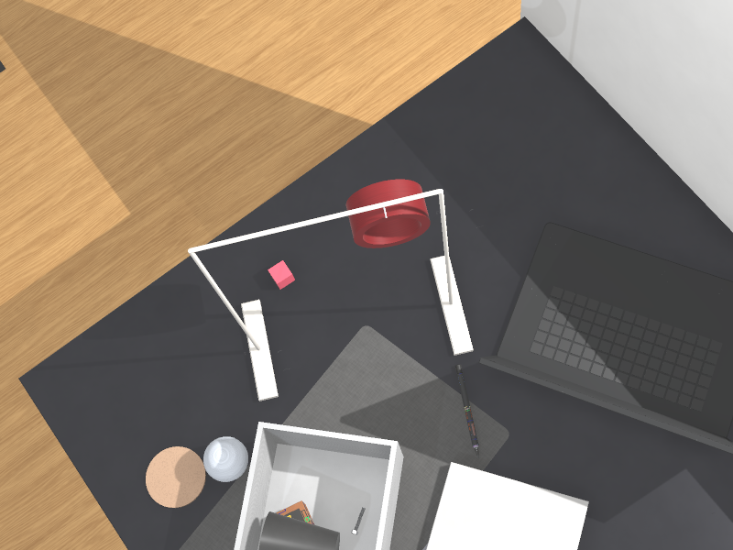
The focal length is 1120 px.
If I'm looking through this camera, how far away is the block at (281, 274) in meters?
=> 1.76
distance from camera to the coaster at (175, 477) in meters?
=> 1.69
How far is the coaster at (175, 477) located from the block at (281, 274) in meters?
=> 0.35
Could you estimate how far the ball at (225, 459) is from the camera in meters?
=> 1.63
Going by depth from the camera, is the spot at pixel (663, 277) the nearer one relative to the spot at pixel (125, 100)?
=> yes
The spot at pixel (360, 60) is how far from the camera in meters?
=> 2.71
